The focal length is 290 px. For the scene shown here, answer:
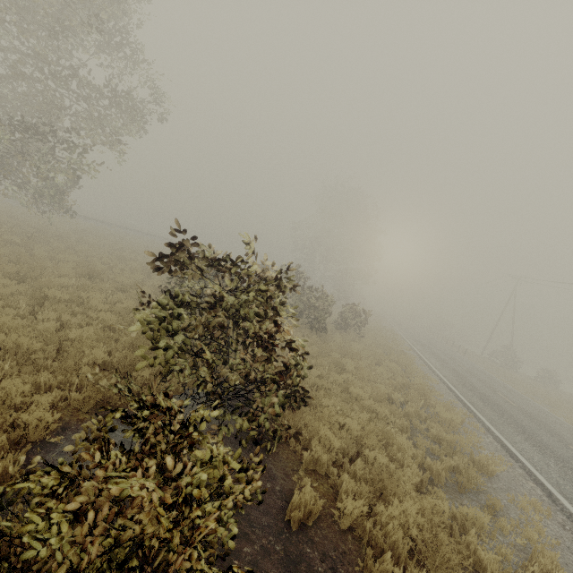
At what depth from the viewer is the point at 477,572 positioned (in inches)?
176

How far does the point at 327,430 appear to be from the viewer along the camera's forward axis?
6.06 meters

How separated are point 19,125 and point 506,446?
22.0 meters

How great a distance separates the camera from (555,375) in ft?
100

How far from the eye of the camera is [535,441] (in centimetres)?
1087

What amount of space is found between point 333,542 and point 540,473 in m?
8.04

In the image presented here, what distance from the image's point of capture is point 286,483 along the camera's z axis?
5148mm

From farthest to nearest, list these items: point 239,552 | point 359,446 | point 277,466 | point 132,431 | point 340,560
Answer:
point 359,446, point 277,466, point 340,560, point 239,552, point 132,431

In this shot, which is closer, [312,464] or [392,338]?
[312,464]

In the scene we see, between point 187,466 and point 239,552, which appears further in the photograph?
point 239,552

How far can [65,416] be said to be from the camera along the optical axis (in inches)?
192

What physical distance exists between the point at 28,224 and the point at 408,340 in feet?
105

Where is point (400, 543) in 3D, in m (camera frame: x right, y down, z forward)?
(1.69, 3.81, 4.25)

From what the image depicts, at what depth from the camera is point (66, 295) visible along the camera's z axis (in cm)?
881

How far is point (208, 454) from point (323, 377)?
881 cm

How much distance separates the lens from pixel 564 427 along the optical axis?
1485cm

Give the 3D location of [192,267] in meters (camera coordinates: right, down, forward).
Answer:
(-1.59, -0.33, 4.86)

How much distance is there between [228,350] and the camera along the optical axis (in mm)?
5113

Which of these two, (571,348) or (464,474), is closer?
(464,474)

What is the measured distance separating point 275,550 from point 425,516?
266cm

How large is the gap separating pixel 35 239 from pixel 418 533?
2071 centimetres

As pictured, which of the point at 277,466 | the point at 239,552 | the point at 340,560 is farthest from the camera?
the point at 277,466

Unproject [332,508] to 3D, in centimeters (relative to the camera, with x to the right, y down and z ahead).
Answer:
(79, 382, 494)
